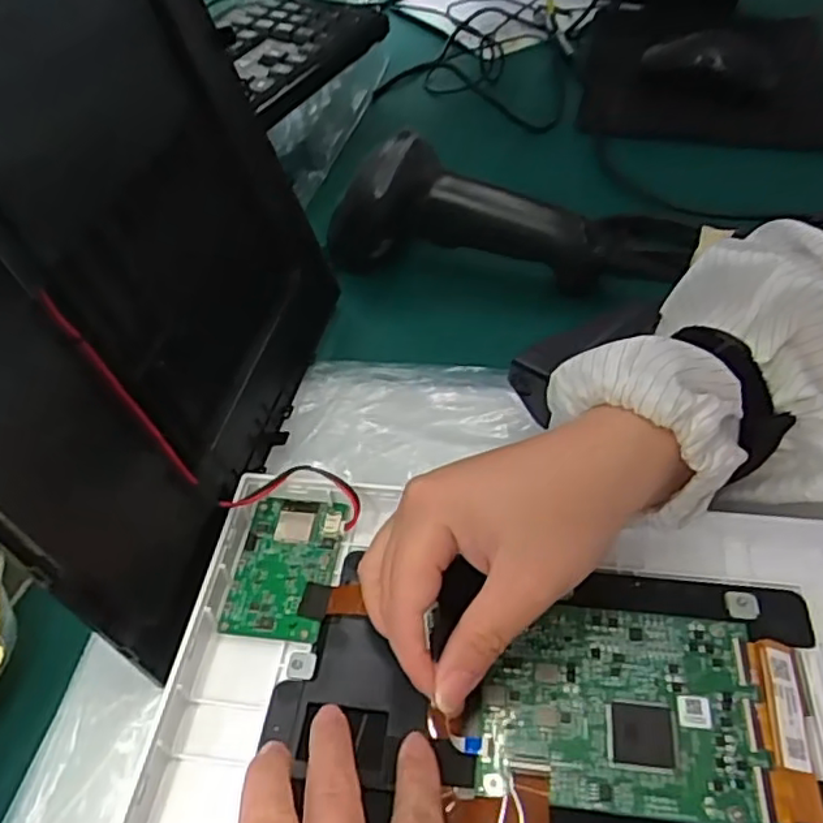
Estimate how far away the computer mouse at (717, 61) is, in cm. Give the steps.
Opposite edges: (644, 52), (778, 80)
Real size ≈ 11.7 cm
Apparent size = √((778 − 644)² + (80 − 52)²) = 137 px
Focal length ≈ 730 px
Distance = focal length × real size / apparent size = 730 × 11.7 / 137 = 62.3 cm
